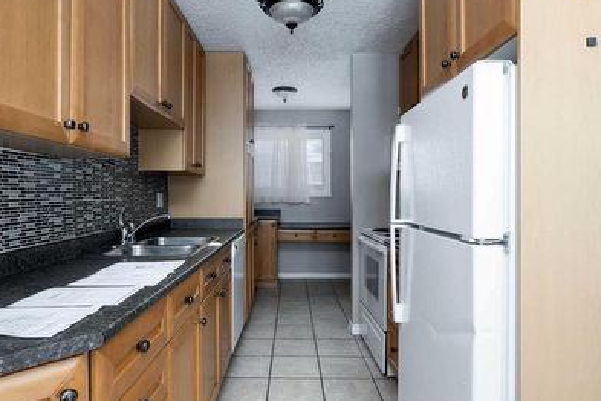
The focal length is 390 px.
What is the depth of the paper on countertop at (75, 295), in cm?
108.4
